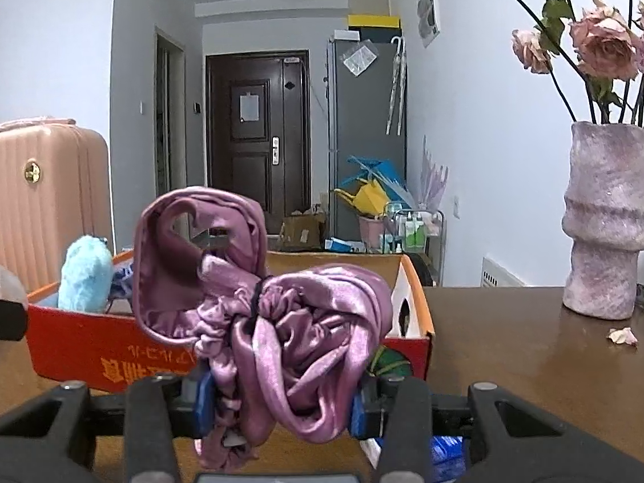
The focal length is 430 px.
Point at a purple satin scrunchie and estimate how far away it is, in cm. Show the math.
Pixel: (292, 367)
Edges: (210, 189), (325, 442)
Size in the image = sqrt((325 - 210)**2 + (442 - 189)**2) = 278 px
Real size ~ 8.0 cm
Depth = focal length * real size / size in the image = 430 * 8.0 / 278 = 12.4 cm
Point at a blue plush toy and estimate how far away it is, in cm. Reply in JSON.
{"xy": [85, 282], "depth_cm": 31.3}
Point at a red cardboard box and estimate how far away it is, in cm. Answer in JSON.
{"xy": [105, 351], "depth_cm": 29.8}
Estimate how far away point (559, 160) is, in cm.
86.6
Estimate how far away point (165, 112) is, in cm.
369.6
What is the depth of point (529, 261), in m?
1.053
